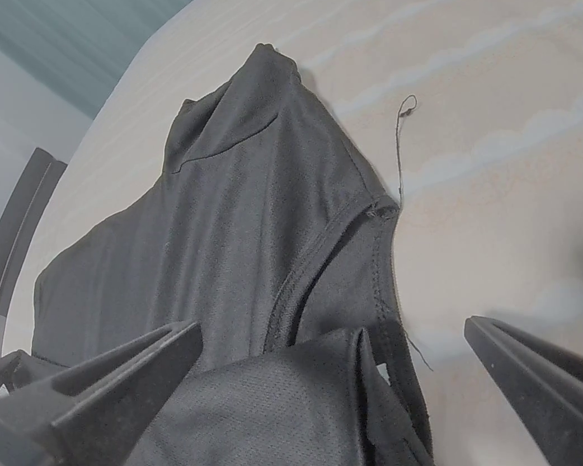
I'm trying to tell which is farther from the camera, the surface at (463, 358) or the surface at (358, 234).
surface at (358, 234)
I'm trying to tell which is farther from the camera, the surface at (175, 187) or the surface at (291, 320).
surface at (175, 187)
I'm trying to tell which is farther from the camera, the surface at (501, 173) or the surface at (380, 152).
surface at (380, 152)
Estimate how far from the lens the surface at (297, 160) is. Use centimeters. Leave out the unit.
17.6
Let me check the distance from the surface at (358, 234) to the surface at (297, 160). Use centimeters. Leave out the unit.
6.4
